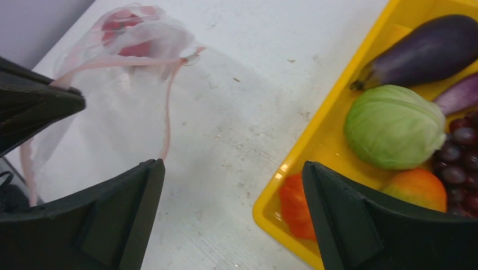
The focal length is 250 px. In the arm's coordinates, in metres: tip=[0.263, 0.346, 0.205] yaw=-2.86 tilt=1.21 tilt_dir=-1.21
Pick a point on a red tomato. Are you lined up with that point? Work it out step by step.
Red tomato: pixel (294, 208)
Spot straight below the gripper: (259, 189)
Gap right in the image ≈ 0.037 m
Gap up in the image ≈ -0.021 m
Image right, in the arm's axes = (cos(yaw), sin(yaw)) = (cos(-2.86), sin(-2.86)) = (-0.961, -0.278)
Image up, in the arm's axes = (-sin(yaw), cos(yaw)) = (0.278, -0.961)
Move = gap right · image right + gap up · image up = 0.037 · (-0.961, -0.278) + (-0.021) · (0.278, -0.961) = (-0.041, 0.010) m
New position = tip + move = (0.263, 0.346) + (-0.041, 0.010) = (0.222, 0.356) m
Distance to move = √((-0.041)² + 0.010²) = 0.042 m
Lined up (within 0.02 m)? 0.042 ≥ 0.02, so no
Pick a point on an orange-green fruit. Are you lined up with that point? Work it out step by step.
Orange-green fruit: pixel (415, 187)
Spot straight below the gripper: (259, 189)
Gap right in the image ≈ 0.162 m
Gap up in the image ≈ -0.002 m
Image right, in the arm's axes = (cos(yaw), sin(yaw)) = (cos(-2.86), sin(-2.86)) = (-0.961, -0.278)
Image up, in the arm's axes = (-sin(yaw), cos(yaw)) = (0.278, -0.961)
Move = gap right · image right + gap up · image up = 0.162 · (-0.961, -0.278) + (-0.002) · (0.278, -0.961) = (-0.156, -0.043) m
New position = tip + move = (0.263, 0.346) + (-0.156, -0.043) = (0.107, 0.303) m
Distance to move = √((-0.156)² + (-0.043)²) = 0.162 m
Lined up (within 0.02 m)? 0.162 ≥ 0.02, so no
